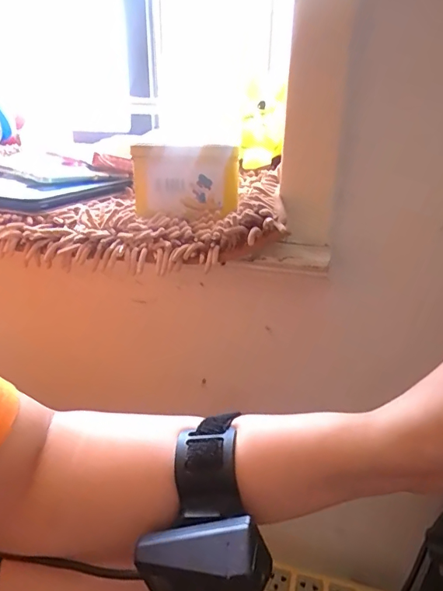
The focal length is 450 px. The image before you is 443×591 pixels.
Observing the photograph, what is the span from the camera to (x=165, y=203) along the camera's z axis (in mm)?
483

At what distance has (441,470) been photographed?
23.4cm

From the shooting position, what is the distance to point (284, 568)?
1.977 ft

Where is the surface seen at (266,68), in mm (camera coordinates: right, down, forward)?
(86, -439, 879)

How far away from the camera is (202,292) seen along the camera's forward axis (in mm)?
538

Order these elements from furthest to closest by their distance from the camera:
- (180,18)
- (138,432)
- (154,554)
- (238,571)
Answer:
(180,18) → (138,432) → (154,554) → (238,571)

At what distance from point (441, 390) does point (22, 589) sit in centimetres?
28.6

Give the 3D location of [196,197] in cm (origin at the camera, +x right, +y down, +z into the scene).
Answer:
(-2.6, -10.3, 47.5)

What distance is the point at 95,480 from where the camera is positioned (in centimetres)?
27.8

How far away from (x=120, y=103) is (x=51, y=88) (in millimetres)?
182

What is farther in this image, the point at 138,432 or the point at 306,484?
the point at 138,432

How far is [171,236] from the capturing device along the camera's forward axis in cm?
43.5

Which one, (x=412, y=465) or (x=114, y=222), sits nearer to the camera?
(x=412, y=465)

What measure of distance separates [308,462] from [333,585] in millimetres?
443

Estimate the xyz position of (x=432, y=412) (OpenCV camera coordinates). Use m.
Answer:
(0.108, 0.060, 0.232)

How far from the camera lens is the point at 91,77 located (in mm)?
1082

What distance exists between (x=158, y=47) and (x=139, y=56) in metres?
0.055

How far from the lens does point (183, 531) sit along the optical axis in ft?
0.813

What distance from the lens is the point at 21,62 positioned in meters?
1.098

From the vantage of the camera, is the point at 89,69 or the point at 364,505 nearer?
the point at 364,505

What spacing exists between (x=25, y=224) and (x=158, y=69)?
0.711 m

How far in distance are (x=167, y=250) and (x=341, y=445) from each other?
251 mm

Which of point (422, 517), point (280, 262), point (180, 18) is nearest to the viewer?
point (280, 262)
